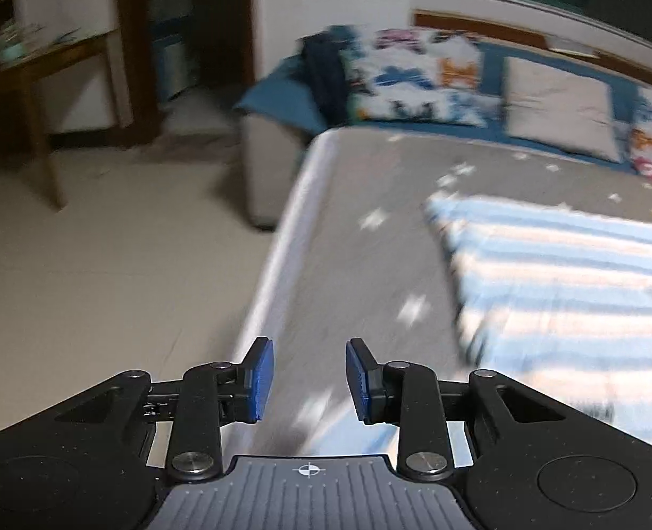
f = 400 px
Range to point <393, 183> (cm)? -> 46.4cm
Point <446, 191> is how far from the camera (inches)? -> 17.8in
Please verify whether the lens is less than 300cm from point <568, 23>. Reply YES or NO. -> YES
